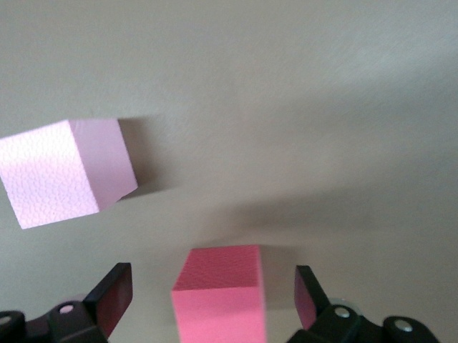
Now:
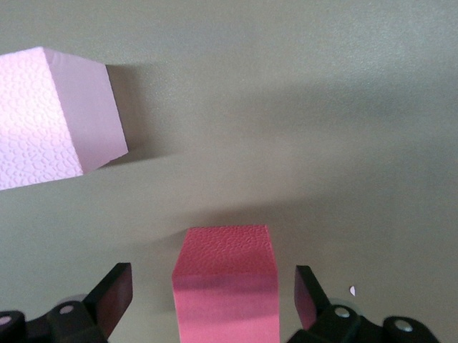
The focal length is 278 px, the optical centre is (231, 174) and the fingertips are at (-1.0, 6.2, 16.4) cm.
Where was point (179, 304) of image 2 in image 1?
[178, 313]
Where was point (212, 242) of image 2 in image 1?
[208, 261]
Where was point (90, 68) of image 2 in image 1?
[105, 125]
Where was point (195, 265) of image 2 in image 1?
[191, 281]
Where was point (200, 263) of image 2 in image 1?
[196, 279]
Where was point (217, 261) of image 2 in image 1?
[209, 278]
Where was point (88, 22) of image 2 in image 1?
[102, 86]
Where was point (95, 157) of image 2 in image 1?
[109, 196]
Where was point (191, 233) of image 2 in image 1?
[192, 253]
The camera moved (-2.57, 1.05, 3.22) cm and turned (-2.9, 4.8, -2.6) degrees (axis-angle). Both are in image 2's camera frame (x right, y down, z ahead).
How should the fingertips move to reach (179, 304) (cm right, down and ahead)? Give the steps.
In image 1: (178, 313)
Lens distortion: small
Without the rotation = (178, 313) rotated by (2.9, -4.8, 2.6) degrees = (149, 295)
Disparity in x = 149 - 179 = -30 px
Pixels from centre = 149 - 231 = -82 px
Depth = (focal length × move right - pixels from centre × move ahead) / disparity = (278 × (-2.57) - (-82) × 3.22) / (-30) = (-714.46 - (-264.04)) / (-30) = -450.42 / (-30) = 15.0 cm
Right of the camera = (x - centre x) × depth / focal length = (179 - 231) × 15.0 / 278 = -2.8 cm
Down from the camera = (y - centre y) × depth / focal length = (304 - 174) × 15.0 / 278 = 7.0 cm
Offset = (right, down, depth) - fingertips = (-2.8, 7.0, 15.0) - (-1.0, 6.2, 16.4) = (-1.8, 0.8, -1.4) cm
If I closed now, would that point be between the fingertips? yes
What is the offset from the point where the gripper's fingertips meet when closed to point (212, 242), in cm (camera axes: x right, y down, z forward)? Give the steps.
In image 1: (208, 261)
Lens distortion: small
Without the rotation = (208, 261) rotated by (2.9, -4.8, 2.6) degrees = (181, 245)
Disparity in x = 181 - 212 = -31 px
Pixels from centre = 181 - 231 = -50 px
Depth = (focal length × move right - pixels from centre × move ahead) / disparity = (278 × (-2.57) - (-50) × 3.22) / (-31) = (-714.46 - (-161)) / (-31) = -553.46 / (-31) = 17.9 cm
Right of the camera = (x - centre x) × depth / focal length = (212 - 231) × 17.9 / 278 = -1.2 cm
Down from the camera = (y - centre y) × depth / focal length = (242 - 174) × 17.9 / 278 = 4.4 cm
Offset = (right, down, depth) - fingertips = (-1.2, 4.4, 17.9) - (-1.0, 6.2, 16.4) = (-0.2, -1.8, 1.5) cm
If I closed now, would that point be between the fingertips? no
